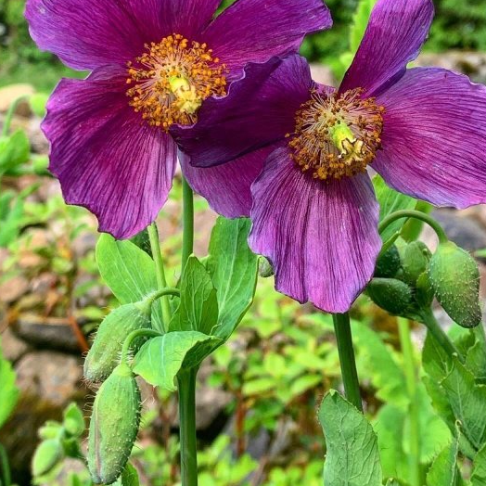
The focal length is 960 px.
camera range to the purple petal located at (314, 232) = 10.3 inches
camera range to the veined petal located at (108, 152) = 10.6 inches
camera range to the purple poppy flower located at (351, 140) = 10.2 inches
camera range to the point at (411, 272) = 11.0 inches
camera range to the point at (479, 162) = 10.2 inches
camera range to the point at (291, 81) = 10.0 inches
